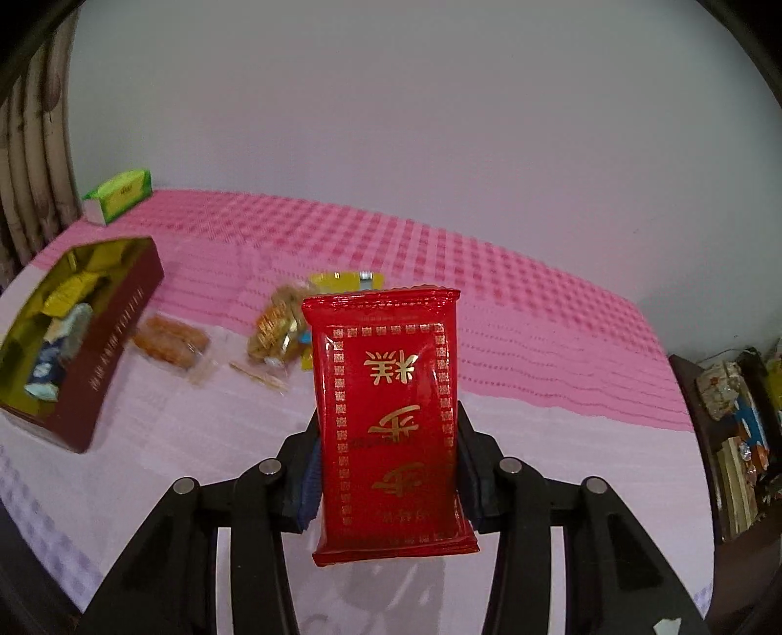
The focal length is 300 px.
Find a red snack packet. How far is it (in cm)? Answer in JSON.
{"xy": [384, 349], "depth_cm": 10.1}
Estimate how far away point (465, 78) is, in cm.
29.0
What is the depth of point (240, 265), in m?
0.312
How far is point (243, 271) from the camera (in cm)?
30.6
